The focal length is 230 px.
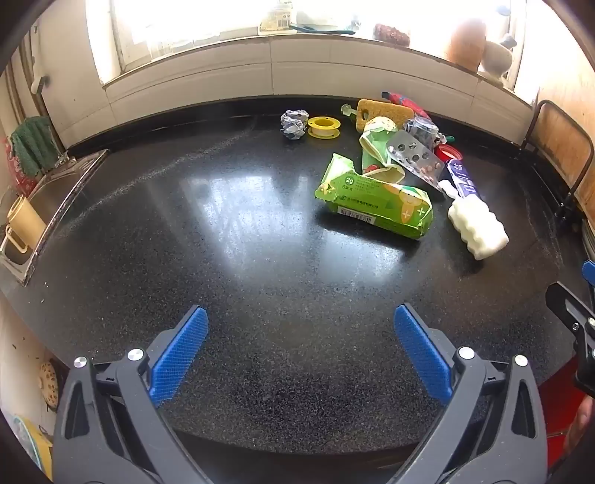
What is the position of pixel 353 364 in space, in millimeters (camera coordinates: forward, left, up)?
(158, -44, -96)

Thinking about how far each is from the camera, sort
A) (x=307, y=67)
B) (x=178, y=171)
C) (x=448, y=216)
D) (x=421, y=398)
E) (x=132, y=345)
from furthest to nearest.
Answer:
(x=307, y=67) → (x=178, y=171) → (x=448, y=216) → (x=132, y=345) → (x=421, y=398)

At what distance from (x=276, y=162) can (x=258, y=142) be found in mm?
72

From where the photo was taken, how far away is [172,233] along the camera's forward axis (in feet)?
0.772

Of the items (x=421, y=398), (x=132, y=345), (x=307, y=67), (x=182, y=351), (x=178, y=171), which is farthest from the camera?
(x=307, y=67)

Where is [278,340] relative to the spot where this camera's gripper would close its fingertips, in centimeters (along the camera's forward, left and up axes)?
(4.0, 1.5, -4.4)

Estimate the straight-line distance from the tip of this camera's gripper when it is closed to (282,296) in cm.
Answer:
6.5

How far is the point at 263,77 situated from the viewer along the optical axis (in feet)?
1.196

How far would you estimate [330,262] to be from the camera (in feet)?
0.700

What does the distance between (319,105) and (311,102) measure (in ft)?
0.063

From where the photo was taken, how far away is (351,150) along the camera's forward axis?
328mm

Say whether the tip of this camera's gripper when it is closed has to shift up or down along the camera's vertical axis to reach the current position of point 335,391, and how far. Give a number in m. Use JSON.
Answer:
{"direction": "down", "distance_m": 0.079}

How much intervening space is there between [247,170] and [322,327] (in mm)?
226

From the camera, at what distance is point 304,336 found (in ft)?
0.568

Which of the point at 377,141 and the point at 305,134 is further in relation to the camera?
the point at 305,134

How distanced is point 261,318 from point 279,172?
7.52 inches

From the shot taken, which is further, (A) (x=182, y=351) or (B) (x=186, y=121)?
(B) (x=186, y=121)

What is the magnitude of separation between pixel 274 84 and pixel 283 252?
0.361m

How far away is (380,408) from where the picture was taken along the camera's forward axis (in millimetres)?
134

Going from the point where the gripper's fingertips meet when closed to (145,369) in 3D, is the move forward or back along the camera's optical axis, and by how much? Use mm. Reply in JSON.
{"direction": "back", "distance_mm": 74}

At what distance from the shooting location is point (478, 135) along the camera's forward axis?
1.229ft

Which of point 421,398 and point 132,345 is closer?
point 421,398

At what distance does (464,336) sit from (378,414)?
0.360ft

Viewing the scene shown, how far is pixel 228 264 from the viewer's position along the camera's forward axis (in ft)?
0.697

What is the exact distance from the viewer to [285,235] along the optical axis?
233 mm

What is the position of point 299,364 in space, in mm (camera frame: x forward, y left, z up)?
(159, -1, -95)

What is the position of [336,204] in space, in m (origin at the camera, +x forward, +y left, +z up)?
(0.230, -0.040, 0.038)
